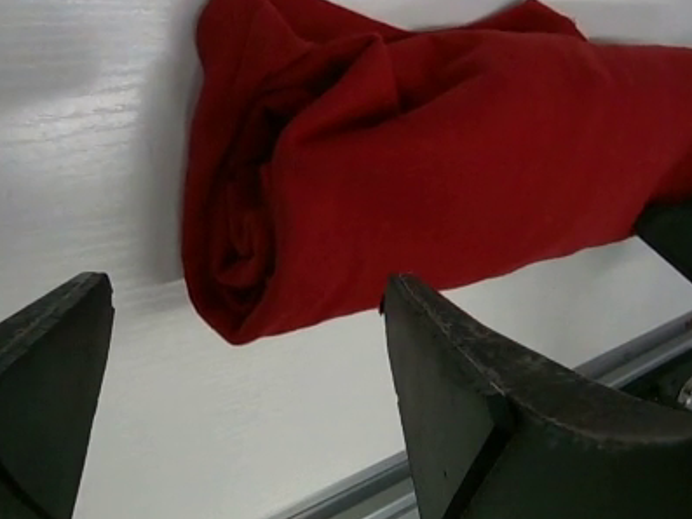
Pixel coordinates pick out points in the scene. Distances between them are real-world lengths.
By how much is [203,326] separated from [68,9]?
0.120 metres

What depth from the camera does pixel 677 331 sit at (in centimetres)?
58.2

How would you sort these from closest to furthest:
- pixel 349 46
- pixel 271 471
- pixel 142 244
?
pixel 349 46
pixel 142 244
pixel 271 471

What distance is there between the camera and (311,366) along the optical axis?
0.965 ft

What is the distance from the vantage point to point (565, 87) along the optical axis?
235 millimetres

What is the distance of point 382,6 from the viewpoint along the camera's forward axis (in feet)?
0.750

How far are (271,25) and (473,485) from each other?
13.5 centimetres

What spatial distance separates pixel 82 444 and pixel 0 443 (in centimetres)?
4.0

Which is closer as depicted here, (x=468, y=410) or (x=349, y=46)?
(x=468, y=410)

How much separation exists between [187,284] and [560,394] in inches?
5.95

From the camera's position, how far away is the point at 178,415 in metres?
0.256

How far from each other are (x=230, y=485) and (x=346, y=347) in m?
0.077

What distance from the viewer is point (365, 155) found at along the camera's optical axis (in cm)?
19.2

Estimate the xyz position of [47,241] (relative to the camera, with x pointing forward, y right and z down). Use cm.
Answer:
(18.8, -8.6, -0.5)

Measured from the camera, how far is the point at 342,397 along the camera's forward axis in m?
0.320

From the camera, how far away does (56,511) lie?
11.1 centimetres

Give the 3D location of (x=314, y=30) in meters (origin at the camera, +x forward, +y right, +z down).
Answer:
(0.204, -0.010, -0.070)

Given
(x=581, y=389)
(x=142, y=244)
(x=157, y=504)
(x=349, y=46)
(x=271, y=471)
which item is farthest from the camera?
(x=271, y=471)

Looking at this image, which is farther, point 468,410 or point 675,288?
point 675,288

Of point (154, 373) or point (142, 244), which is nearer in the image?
point (142, 244)

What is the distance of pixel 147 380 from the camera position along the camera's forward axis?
23.7cm

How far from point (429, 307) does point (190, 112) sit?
0.367ft

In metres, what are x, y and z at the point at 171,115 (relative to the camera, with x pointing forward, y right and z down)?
(0.195, -0.052, -0.043)
